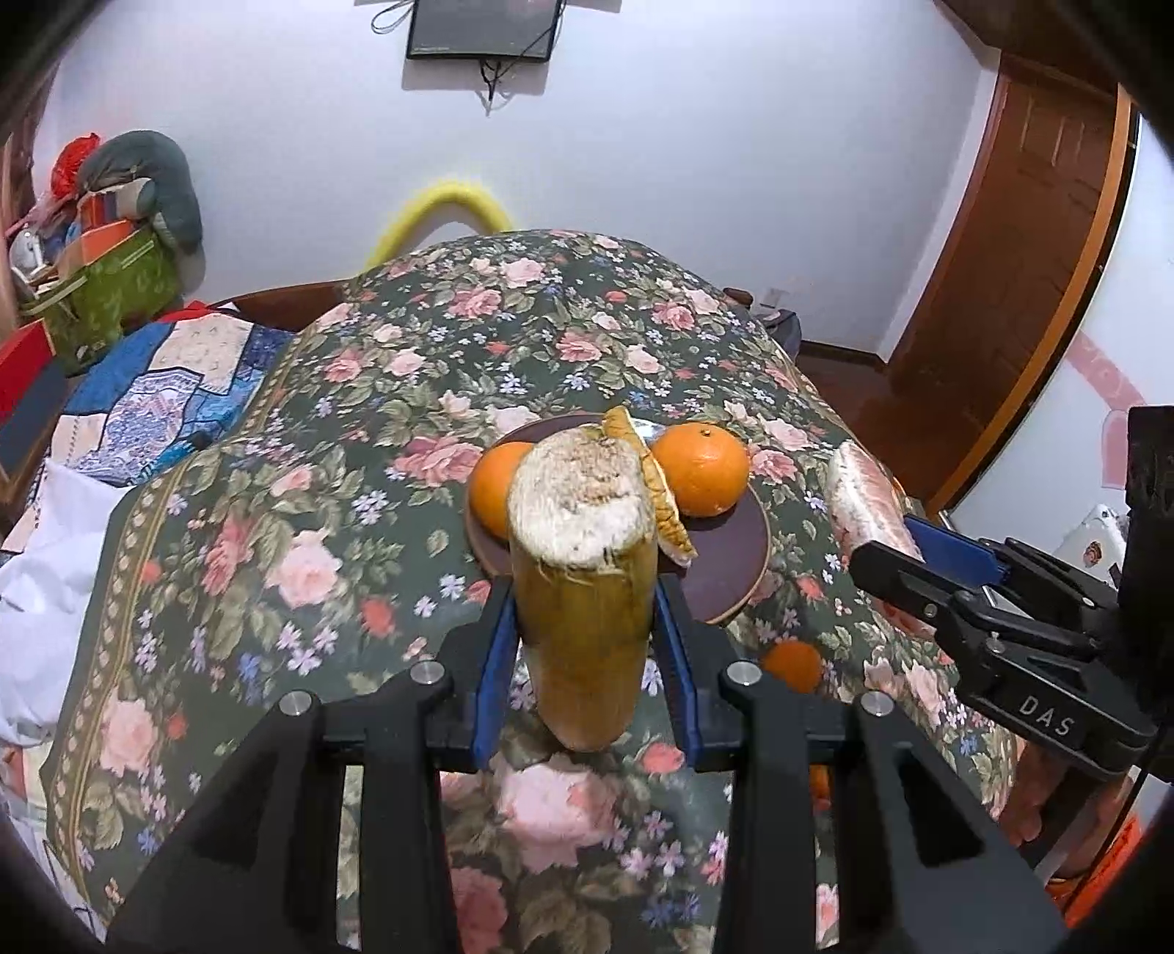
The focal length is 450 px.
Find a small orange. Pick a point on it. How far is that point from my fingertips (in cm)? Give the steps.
Where the fingertips would meet: at (587, 591), depth ≈ 13.1 cm
Small orange: at (703, 461), depth ≈ 27.1 cm
Forward = object depth - fingertip depth = 27.1 - 13.1 = 14.0 cm
Right of the fingertips ≈ 7.0 cm
Down from the fingertips ≈ -4.2 cm
Distance = √(forward² + right² + down²) = √(14.0² + 7.0² + (-4.2)²) = 16.2 cm
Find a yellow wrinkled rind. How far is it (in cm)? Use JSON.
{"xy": [674, 541], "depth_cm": 23.3}
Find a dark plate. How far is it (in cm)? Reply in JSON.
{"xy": [731, 544], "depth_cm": 28.0}
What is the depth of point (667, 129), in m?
1.10
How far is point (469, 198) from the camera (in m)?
1.14
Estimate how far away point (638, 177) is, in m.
1.22
